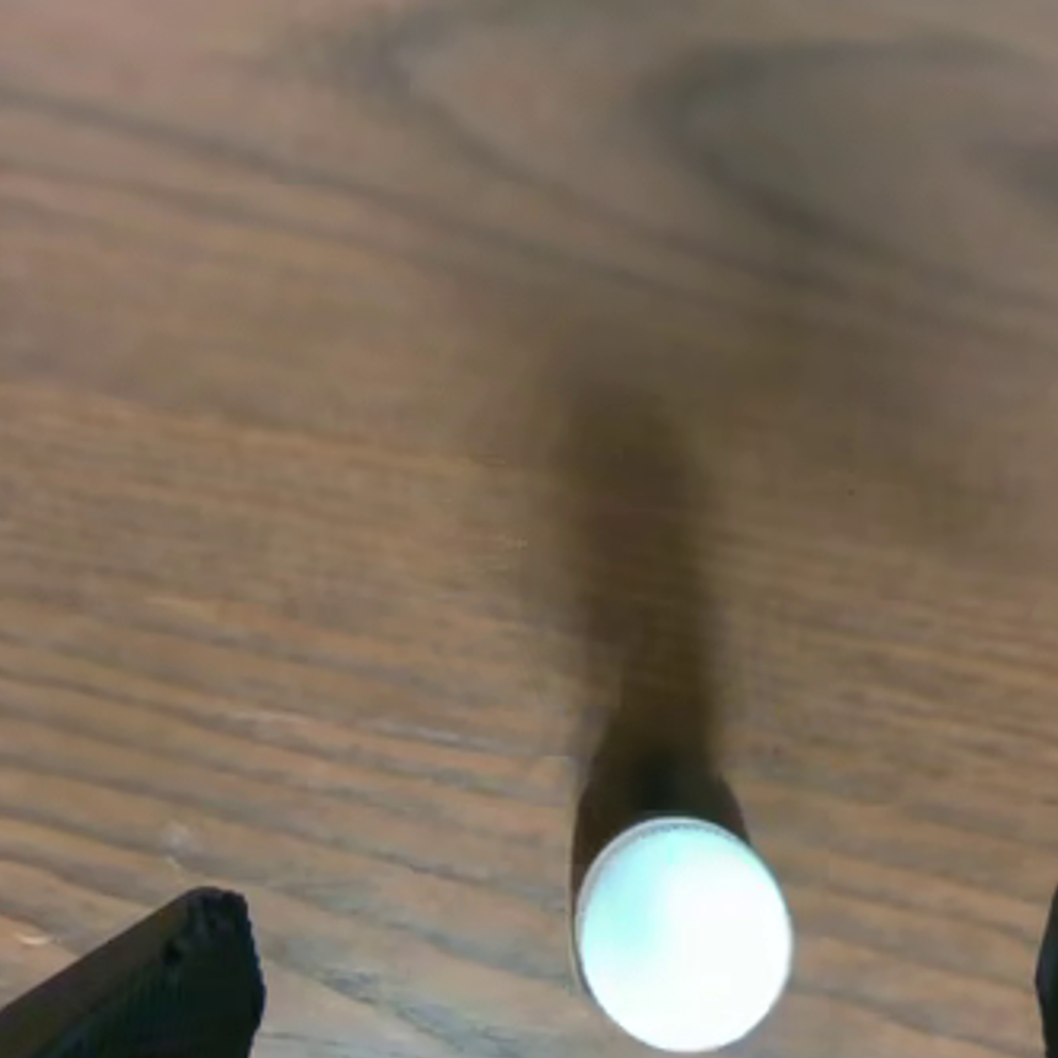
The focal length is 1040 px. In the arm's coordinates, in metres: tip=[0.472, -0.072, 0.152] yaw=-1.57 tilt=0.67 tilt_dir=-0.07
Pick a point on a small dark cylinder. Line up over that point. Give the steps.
Small dark cylinder: at (681, 932)
Going straight down, the gripper lands at: (596, 890)
Error right in the image ≈ 0.012 m
Error up in the image ≈ -0.006 m
Image right, in the arm's axes = (cos(yaw), sin(yaw)) = (cos(-1.57), sin(-1.57)) = (0.001, -1.000)
Image up, in the arm's axes = (-sin(yaw), cos(yaw)) = (1.000, 0.001)
Move = error right × image right + error up × image up = 0.012 × (0.001, -1.000) + (-0.006) × (1.000, 0.001) = (-0.006, -0.012) m
Goal = tip + move = (0.472, -0.072) + (-0.006, -0.012) = (0.466, -0.084) m
Length of the move = √((-0.006)² + (-0.012)²) = 0.013 m
Already lined up (within 0.02 m)? 0.013 < 0.02, so yes
